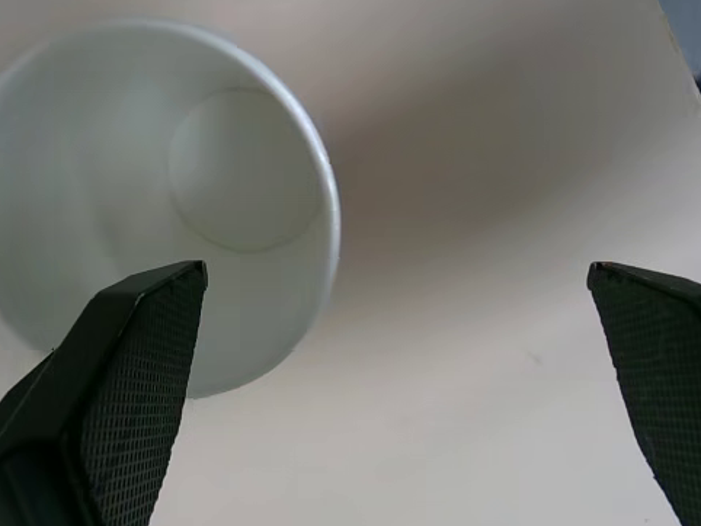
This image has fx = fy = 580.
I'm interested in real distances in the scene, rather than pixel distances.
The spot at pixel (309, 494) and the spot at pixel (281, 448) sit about 1.0 inches from each other.
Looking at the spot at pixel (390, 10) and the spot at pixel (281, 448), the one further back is the spot at pixel (281, 448).
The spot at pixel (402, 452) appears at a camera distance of 9.0 inches.
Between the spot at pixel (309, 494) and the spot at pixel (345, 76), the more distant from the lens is the spot at pixel (309, 494).
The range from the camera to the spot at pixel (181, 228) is 7.5 inches.
